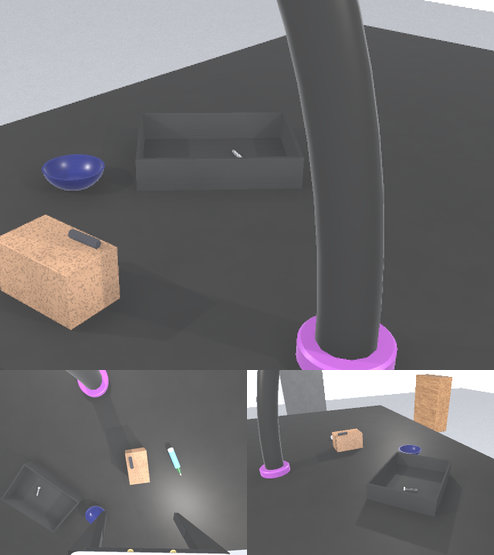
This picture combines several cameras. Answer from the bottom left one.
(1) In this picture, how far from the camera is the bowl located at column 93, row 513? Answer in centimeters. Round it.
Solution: 52 cm
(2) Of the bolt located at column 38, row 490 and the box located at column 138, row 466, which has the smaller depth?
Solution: the box
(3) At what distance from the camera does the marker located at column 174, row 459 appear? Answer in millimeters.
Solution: 439 mm
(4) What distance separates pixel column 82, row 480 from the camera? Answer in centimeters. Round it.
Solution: 49 cm
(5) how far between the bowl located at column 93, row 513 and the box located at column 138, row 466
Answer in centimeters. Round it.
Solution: 28 cm
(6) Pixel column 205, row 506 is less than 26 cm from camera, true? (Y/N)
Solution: N
